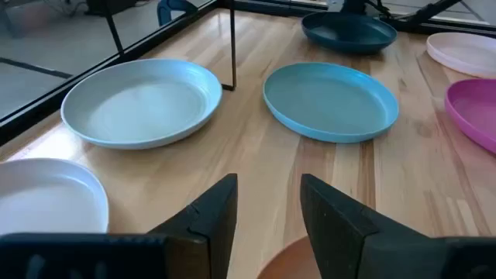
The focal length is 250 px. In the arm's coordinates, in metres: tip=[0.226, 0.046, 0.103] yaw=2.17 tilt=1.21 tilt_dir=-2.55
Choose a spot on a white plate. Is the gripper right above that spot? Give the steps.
White plate: pixel (147, 101)
Spot straight below the gripper: below the picture
Offset right in the picture: about -0.155 m
Offset up in the picture: about 0.236 m
Picture right, in the arm's axes = (cos(yaw), sin(yaw)) = (cos(2.17), sin(2.17)) = (-0.564, 0.826)
Picture up, in the arm's axes = (-sin(yaw), cos(yaw)) = (-0.826, -0.564)
Move = offset right * picture right + offset up * picture up = -0.155 * (-0.564, 0.826) + 0.236 * (-0.826, -0.564) = (-0.108, -0.261) m
Target = tip + move = (0.226, 0.046) + (-0.108, -0.261) = (0.118, -0.215) m
Distance to move = sqrt((-0.108)^2 + (-0.261)^2) = 0.282 m
Lined up (within 0.02 m)? 0.282 >= 0.02, so no
